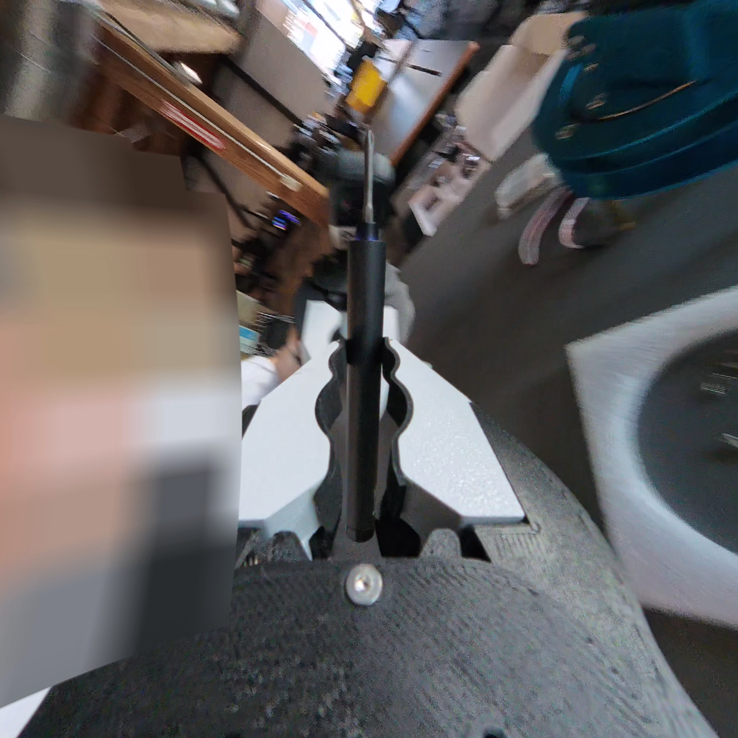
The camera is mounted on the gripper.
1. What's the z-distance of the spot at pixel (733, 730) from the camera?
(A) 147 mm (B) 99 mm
B
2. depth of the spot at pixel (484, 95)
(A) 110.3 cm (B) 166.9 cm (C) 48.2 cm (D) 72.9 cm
A
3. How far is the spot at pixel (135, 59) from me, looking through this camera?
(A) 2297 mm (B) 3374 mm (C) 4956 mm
A
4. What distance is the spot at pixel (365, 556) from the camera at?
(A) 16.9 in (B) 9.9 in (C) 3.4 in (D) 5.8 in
B
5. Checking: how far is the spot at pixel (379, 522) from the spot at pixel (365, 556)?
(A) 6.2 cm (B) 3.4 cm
B
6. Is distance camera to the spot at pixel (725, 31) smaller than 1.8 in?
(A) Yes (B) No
B
